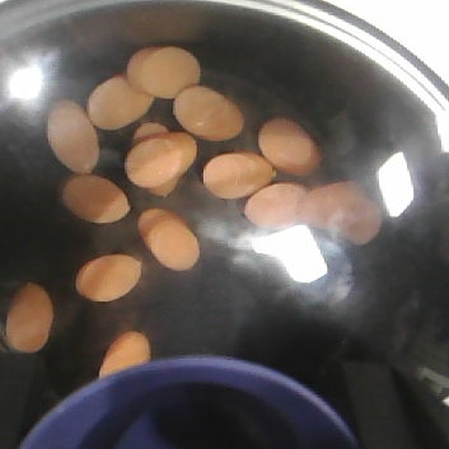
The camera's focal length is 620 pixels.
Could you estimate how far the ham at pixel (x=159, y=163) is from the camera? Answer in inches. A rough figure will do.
The ham at pixel (x=159, y=163) sits about 9 inches away.
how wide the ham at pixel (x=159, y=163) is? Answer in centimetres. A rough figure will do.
Close to 2 centimetres.
